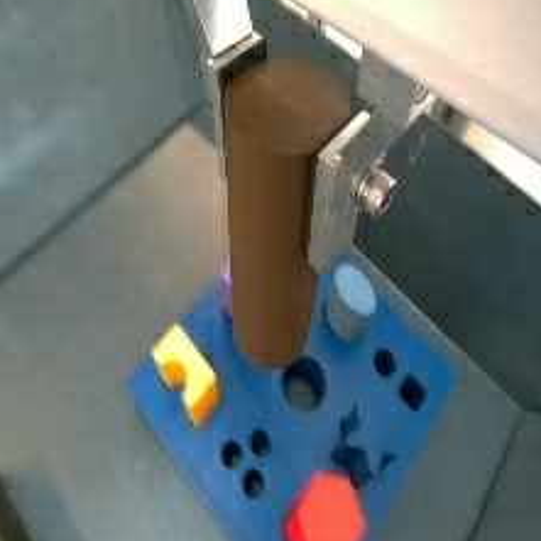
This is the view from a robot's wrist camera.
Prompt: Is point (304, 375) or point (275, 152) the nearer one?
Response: point (275, 152)

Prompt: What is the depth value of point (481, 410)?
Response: 41.6 centimeters

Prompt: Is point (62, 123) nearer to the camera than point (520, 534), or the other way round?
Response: point (520, 534)

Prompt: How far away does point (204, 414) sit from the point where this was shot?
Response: 34.2 centimeters

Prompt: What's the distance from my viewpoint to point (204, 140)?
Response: 54.5 centimeters

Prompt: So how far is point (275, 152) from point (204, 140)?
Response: 46.2 centimeters

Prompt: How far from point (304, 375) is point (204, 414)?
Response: 11.5 centimeters

